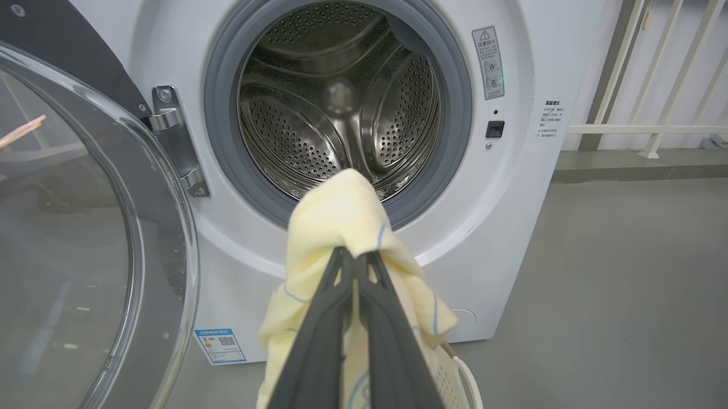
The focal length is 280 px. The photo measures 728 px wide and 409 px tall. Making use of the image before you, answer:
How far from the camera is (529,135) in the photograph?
34.9 centimetres

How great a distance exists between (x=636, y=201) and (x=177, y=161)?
4.983 ft

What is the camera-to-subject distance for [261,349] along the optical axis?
502mm

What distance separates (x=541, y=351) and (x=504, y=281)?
223 millimetres

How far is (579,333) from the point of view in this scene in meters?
0.590

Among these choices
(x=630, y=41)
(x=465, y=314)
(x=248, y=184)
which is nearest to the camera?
(x=248, y=184)

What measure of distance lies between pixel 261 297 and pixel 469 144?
38.4 cm

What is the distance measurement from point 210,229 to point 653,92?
1.822m

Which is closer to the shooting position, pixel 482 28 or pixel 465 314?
pixel 482 28

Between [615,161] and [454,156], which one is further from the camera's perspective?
[615,161]

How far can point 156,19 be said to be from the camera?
258mm

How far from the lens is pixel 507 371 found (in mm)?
522

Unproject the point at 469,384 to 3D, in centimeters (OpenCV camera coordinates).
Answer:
(14.5, 25.5, 37.7)

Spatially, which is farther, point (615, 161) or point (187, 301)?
point (615, 161)

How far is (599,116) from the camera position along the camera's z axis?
4.209 ft

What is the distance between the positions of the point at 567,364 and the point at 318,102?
747mm

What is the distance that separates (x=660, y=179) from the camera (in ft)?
4.109

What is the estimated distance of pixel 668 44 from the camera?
110.4cm

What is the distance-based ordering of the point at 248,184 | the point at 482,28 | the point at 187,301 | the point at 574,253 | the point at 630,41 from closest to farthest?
the point at 187,301, the point at 482,28, the point at 248,184, the point at 574,253, the point at 630,41

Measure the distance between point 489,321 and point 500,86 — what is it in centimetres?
42.9

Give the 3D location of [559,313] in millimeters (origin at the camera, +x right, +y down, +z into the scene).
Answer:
(457, 267, 640)

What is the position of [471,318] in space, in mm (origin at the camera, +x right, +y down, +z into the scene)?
(204, 226, 523)

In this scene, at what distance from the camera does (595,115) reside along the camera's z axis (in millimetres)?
1293
